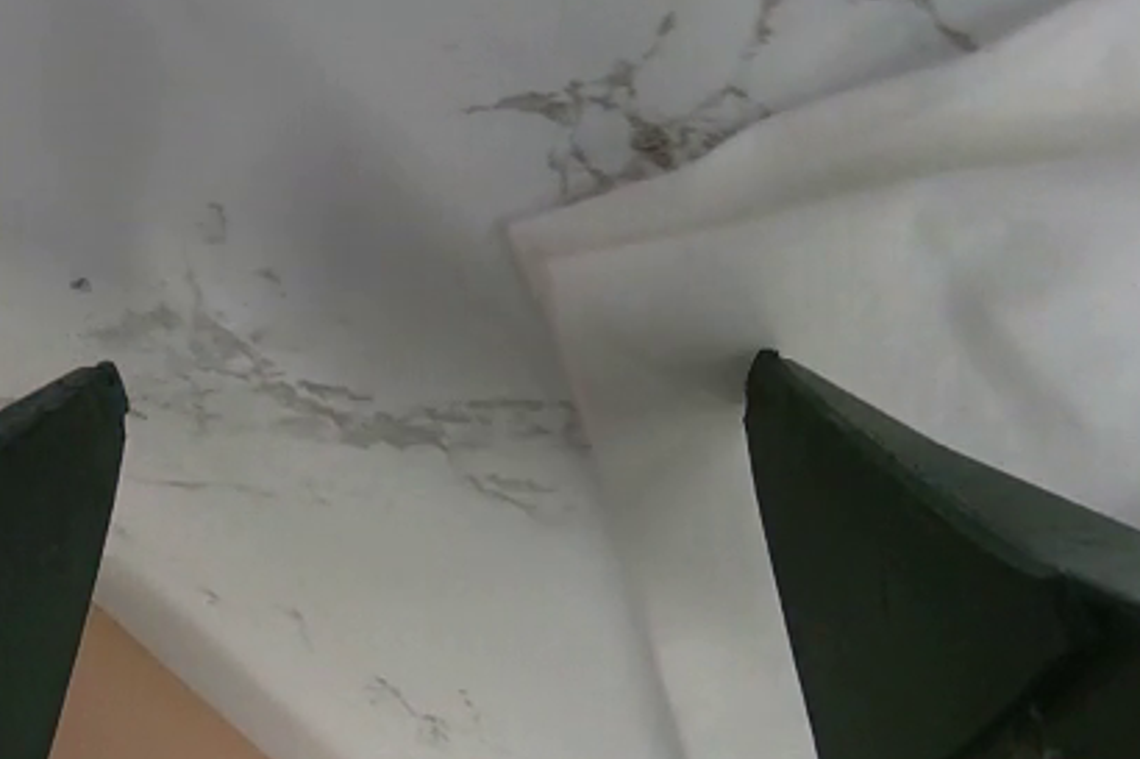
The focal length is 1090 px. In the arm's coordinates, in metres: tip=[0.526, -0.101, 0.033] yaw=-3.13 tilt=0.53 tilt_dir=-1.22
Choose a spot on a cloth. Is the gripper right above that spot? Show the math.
Cloth: at (1041, 243)
Spot straight below the gripper: (450, 335)
Offset right in the picture ≈ 0.079 m
Offset up in the picture ≈ 0.019 m
Picture right, in the arm's axes = (cos(yaw), sin(yaw)) = (cos(-3.13), sin(-3.13)) = (-1.000, -0.012)
Picture up, in the arm's axes = (-sin(yaw), cos(yaw)) = (0.012, -1.000)
Move = offset right × picture right + offset up × picture up = 0.079 × (-1.000, -0.012) + 0.019 × (0.012, -1.000) = (-0.079, -0.020) m
Target = tip + move = (0.526, -0.101) + (-0.079, -0.020) = (0.447, -0.121) m
Length of the move = √((-0.079)² + (-0.020)²) = 0.081 m
Lined up (within 0.02 m)? 0.081 ≥ 0.02, so no
